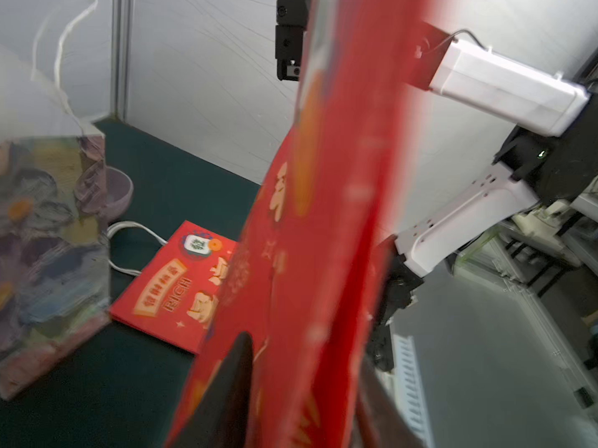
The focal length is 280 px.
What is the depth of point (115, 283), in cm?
41.2
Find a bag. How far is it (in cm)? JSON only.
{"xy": [5, 246], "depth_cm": 21.4}
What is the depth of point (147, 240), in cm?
49.2
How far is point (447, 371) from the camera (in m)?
0.504
